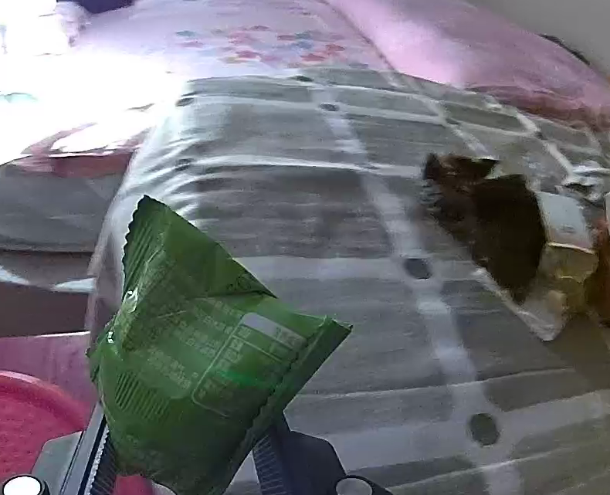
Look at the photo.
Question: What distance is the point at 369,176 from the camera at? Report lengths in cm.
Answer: About 32.6 cm

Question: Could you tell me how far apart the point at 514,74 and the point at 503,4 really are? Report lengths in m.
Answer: About 2.666 m

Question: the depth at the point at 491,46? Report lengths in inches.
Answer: About 38.3 in

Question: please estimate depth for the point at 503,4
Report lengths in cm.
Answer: About 287.4 cm

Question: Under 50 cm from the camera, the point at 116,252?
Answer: Yes

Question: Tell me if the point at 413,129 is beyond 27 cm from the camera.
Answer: Yes

